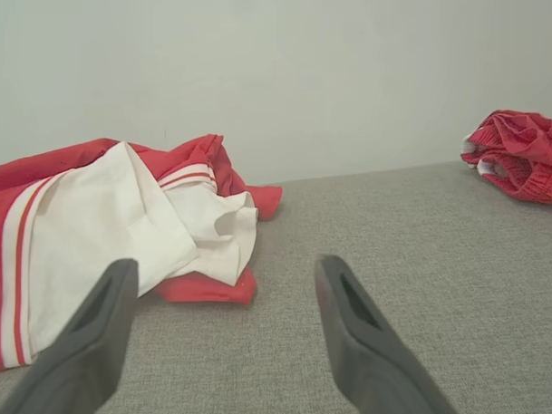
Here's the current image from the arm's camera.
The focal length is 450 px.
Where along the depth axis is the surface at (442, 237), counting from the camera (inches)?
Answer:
13.0 in
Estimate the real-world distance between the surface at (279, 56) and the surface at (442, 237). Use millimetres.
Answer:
359 mm
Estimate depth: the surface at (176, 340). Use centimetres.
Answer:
25.6 cm
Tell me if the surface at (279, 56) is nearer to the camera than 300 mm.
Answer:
nope
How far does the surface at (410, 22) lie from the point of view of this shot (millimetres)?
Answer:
582 mm
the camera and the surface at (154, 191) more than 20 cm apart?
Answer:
yep
